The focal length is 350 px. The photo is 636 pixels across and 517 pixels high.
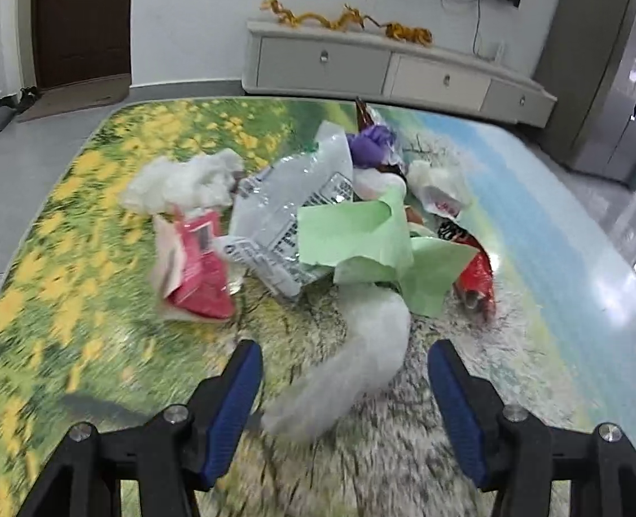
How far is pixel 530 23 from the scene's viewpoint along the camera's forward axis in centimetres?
149.3

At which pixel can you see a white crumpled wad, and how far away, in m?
(351,372), 0.141 m

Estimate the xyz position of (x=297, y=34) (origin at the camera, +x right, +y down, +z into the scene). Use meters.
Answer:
(-0.101, -0.914, 1.205)

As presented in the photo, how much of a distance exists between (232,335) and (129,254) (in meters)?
0.094

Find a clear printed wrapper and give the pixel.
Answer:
(289, 214)

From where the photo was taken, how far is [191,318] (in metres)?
0.175

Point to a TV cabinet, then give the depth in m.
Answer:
(397, 67), 1.397 m

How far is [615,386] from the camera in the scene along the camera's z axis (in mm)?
166

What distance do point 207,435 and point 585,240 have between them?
1.260ft

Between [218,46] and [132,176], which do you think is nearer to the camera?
[132,176]

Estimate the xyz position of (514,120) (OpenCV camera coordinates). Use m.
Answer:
(1.158, -0.827, 1.705)

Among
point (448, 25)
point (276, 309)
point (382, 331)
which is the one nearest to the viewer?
point (382, 331)

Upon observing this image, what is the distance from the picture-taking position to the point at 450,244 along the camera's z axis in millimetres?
183

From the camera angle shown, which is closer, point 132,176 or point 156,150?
point 132,176

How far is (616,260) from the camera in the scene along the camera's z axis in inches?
10.85

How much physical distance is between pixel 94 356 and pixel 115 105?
1.835 m

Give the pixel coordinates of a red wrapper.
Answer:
[476, 281]

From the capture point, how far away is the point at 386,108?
0.437m

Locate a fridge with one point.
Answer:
(628, 67)

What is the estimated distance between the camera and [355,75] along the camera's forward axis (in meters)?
1.398

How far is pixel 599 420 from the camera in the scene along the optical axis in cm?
14.9

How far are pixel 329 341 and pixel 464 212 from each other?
18.1 cm

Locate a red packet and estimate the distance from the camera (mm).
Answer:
(199, 270), 168 mm
